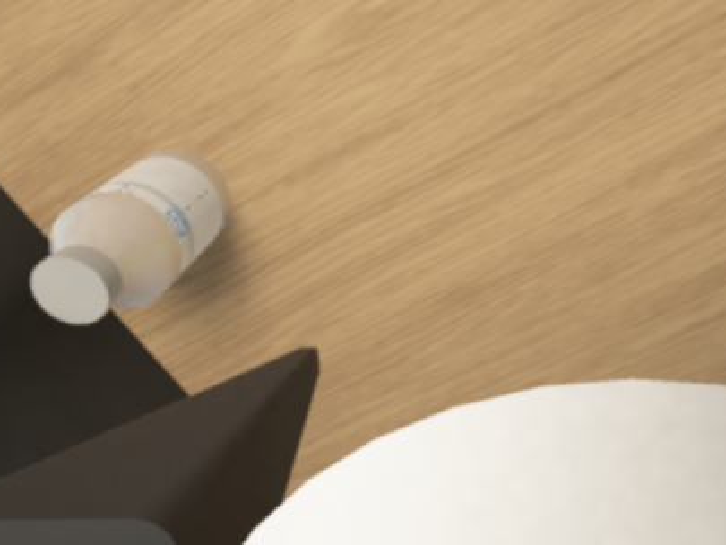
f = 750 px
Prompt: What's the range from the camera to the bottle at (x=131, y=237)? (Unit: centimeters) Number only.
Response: 34.4

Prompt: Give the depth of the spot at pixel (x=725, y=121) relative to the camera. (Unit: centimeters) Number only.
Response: 35.8

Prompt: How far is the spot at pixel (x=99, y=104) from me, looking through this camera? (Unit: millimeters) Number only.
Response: 419

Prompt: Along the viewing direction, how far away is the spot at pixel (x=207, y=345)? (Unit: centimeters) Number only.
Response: 47.1

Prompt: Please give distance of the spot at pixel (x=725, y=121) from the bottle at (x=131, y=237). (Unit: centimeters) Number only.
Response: 28.7

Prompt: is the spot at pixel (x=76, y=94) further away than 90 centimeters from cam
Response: No

